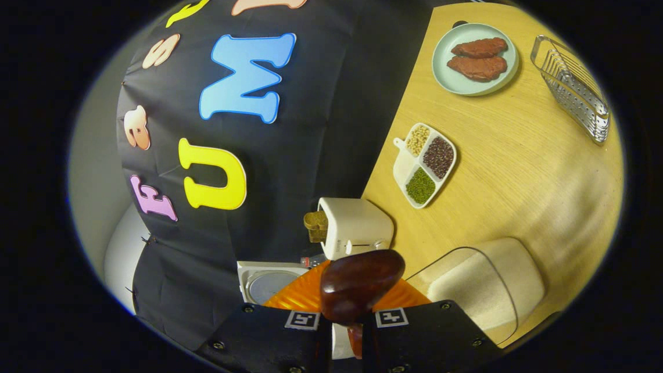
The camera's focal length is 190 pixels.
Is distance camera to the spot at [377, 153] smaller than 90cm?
yes
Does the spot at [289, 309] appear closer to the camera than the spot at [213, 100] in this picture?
yes
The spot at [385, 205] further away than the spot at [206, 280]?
no
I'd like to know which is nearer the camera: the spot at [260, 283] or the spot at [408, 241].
the spot at [408, 241]
